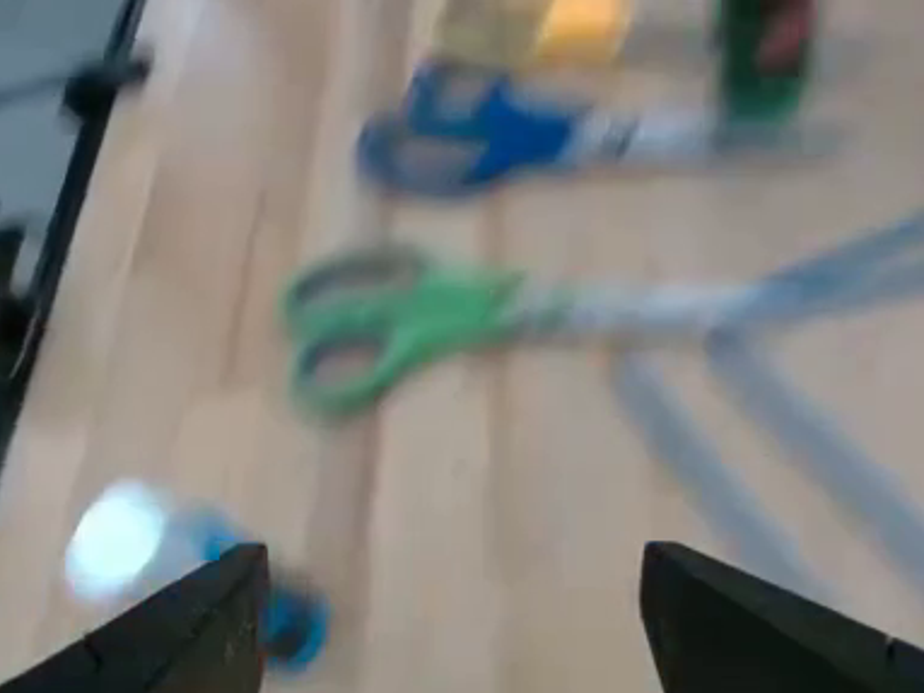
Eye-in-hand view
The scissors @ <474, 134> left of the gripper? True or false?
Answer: False.
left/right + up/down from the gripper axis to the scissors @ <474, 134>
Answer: Go 3.0cm to the right and 6.2cm up.
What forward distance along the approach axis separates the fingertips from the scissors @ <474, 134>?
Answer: I'd say 26.7cm.
